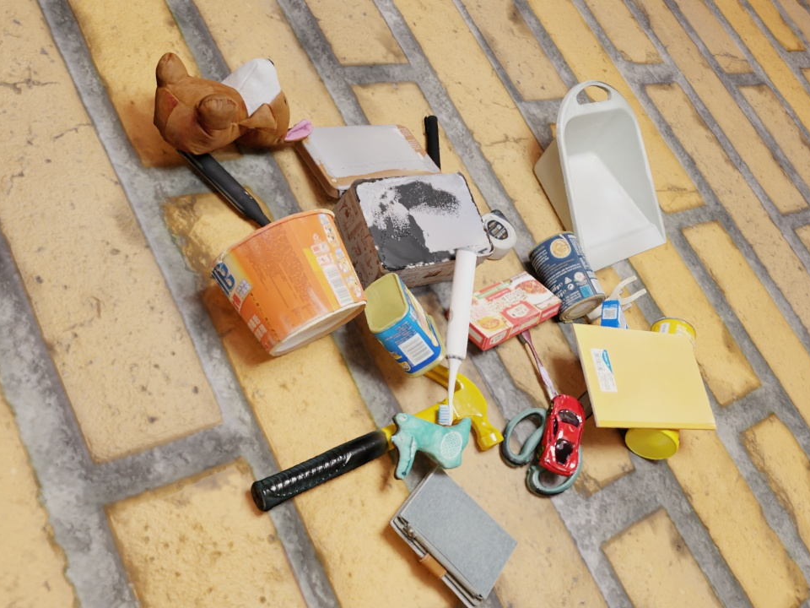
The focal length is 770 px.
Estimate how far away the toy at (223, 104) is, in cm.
93.6
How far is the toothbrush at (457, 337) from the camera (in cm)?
93.0
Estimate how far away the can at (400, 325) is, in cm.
90.5
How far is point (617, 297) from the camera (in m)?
1.14
